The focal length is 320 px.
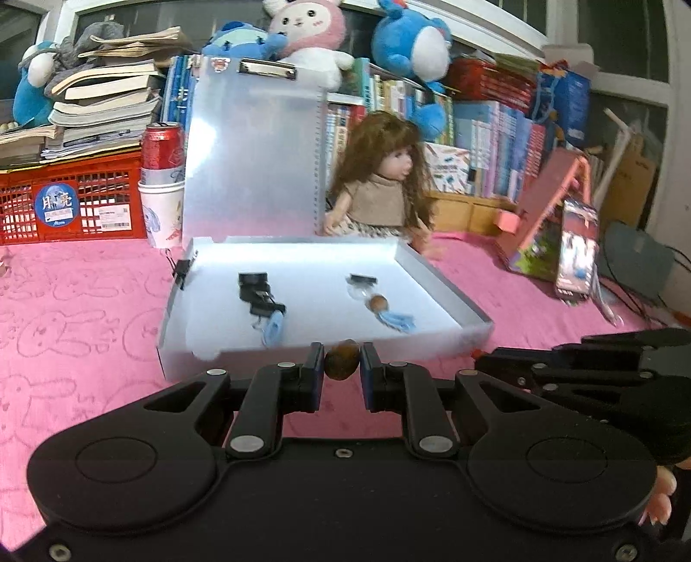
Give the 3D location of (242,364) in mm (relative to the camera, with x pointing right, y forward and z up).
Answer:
(-76, 228, -69)

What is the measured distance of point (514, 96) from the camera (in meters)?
0.63

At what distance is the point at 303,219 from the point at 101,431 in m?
0.47

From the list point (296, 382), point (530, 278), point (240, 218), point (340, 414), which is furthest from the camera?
point (530, 278)

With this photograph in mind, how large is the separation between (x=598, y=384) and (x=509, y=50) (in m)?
1.01

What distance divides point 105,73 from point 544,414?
599mm

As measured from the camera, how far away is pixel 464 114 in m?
0.66

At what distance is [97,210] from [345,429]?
51.3cm

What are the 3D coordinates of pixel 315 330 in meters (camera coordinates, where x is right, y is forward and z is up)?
(-0.028, 0.311, -0.056)

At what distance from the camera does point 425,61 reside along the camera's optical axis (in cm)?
55.7

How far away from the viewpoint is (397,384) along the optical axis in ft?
0.32

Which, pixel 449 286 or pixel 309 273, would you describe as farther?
pixel 309 273

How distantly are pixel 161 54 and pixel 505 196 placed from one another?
0.81m

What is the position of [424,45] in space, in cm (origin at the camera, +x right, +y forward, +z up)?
(16.7, 53.1, 46.8)

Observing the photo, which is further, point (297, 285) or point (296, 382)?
point (297, 285)

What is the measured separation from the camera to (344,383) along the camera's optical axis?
25.2 cm

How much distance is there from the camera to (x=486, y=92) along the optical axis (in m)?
0.61

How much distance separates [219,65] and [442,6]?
612mm

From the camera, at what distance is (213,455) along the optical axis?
5.3cm

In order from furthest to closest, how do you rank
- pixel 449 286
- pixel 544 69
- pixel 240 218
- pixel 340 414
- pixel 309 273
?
pixel 544 69
pixel 240 218
pixel 309 273
pixel 449 286
pixel 340 414

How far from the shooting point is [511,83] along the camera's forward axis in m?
0.61

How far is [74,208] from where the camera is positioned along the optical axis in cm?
40.3
